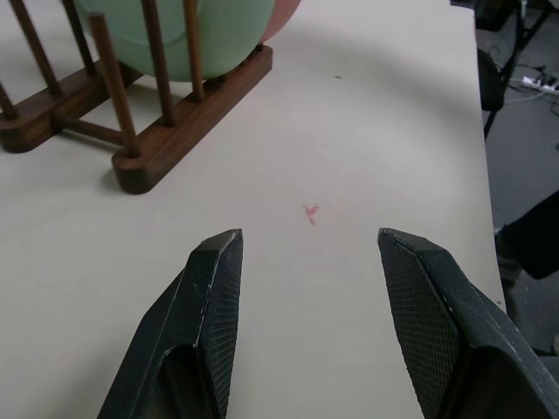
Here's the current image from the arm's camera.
Operator: Depth-wise, which is further back, the spot at pixel (328, 267) or the spot at pixel (201, 13)?
1) the spot at pixel (201, 13) 2) the spot at pixel (328, 267)
Robot: 1
Operator: Depth-wise, which is further back, the spot at pixel (145, 190) or the spot at pixel (59, 98)?
1) the spot at pixel (145, 190) 2) the spot at pixel (59, 98)
Robot: 2
Operator: How far from the spot at pixel (328, 267) is the spot at pixel (162, 100)?
1) 5.8 inches 2) 2.0 inches 3) 3.4 inches 4) 1.1 inches
Robot: 1
Operator: Quick one: depth of the spot at pixel (162, 100)?
1) 8.7 inches 2) 12.6 inches 3) 4.1 inches 4) 6.0 inches
Robot: 1
Operator: distance camera the spot at pixel (281, 224)
1) 15.6 inches 2) 8.0 inches 3) 4.1 inches 4) 2.1 inches
Robot: 2
